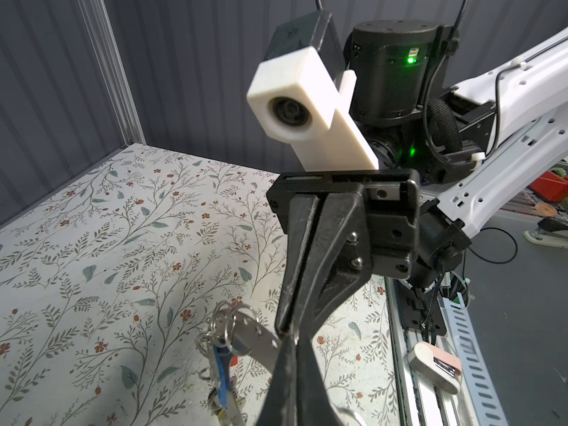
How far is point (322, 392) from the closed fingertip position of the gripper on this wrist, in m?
0.03

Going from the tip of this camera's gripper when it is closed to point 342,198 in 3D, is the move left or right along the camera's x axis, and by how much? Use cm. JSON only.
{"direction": "right", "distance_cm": 3.1}

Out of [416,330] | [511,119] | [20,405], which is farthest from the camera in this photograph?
[416,330]

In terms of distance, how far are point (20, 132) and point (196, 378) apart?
1.820ft

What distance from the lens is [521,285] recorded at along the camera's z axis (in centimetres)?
45.4

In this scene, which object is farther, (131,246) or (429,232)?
(131,246)

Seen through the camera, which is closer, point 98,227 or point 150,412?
point 150,412

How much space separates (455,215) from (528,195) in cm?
63.1

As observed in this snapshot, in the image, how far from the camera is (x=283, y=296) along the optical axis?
0.12m

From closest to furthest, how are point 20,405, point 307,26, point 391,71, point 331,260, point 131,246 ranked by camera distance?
point 307,26, point 331,260, point 391,71, point 20,405, point 131,246

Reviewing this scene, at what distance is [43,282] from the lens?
15.37 inches

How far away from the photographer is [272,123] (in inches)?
4.98

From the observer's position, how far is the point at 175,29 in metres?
0.56

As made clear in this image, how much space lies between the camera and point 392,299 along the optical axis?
0.41 metres

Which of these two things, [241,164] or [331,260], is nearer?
[331,260]

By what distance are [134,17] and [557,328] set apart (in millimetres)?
1031

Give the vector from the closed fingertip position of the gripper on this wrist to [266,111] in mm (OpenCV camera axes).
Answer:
(-12, -98, 26)

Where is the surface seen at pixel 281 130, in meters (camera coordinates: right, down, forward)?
(-0.001, -0.042, 0.129)

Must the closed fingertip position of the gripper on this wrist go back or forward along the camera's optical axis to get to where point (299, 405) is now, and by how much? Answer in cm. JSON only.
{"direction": "back", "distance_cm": 2.9}

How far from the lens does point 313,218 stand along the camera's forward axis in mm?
145

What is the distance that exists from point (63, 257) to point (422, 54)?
56.4cm

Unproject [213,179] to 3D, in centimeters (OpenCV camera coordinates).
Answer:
(-17.7, -7.9, 62.2)

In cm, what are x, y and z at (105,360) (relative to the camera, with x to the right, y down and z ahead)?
(-22.8, 17.8, 31.9)

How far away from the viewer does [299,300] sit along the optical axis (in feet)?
0.40

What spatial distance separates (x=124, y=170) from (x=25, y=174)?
6.56 inches

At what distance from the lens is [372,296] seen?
0.41 meters

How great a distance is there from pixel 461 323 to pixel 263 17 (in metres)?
0.67
